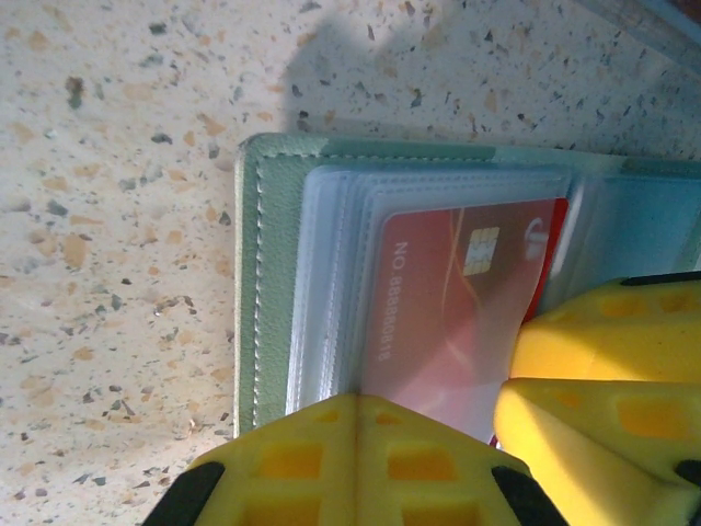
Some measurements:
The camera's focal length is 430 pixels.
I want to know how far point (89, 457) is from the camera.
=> About 85 mm.
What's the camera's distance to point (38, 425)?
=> About 78 mm.
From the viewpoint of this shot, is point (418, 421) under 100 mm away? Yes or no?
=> Yes.
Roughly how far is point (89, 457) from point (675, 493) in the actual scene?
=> About 103 mm.
